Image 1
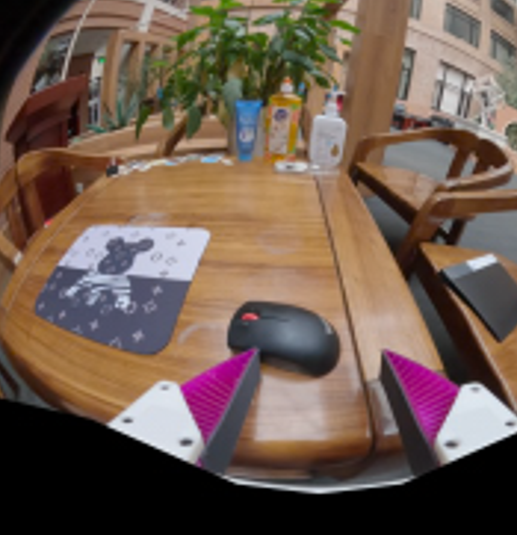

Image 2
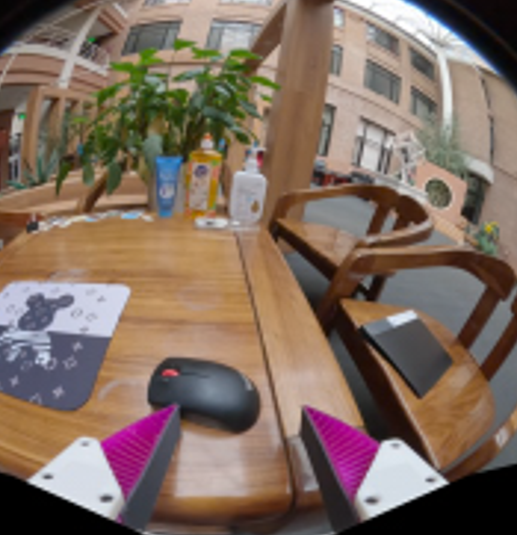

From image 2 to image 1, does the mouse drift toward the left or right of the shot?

Right

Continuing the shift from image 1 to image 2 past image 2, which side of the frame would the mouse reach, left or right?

Left

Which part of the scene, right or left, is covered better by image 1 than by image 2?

Left

